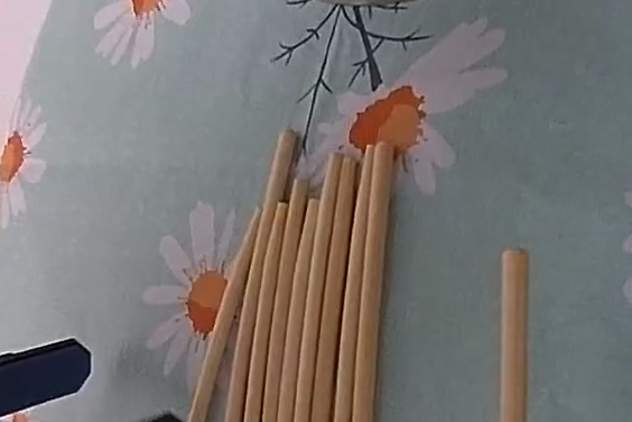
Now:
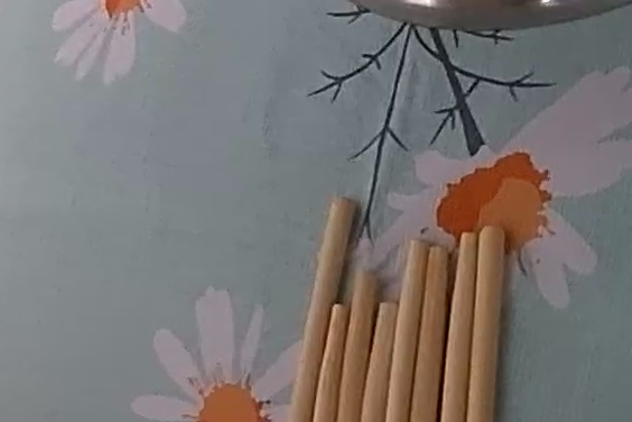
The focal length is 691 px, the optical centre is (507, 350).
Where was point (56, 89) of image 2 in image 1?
[97, 72]
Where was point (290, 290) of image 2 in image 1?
[253, 198]
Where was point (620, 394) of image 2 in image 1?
[472, 253]
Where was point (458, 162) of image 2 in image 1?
[365, 97]
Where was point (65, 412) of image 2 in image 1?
[95, 308]
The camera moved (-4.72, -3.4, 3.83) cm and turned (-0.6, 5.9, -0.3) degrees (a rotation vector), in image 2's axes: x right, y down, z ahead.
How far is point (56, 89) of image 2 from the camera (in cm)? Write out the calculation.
In image 1: (97, 72)
Lens distortion: too large to triangulate
Estimated depth: about 16.1 cm
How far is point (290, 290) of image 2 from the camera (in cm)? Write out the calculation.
In image 1: (253, 198)
Lens distortion: too large to triangulate
Estimated depth: about 14.3 cm
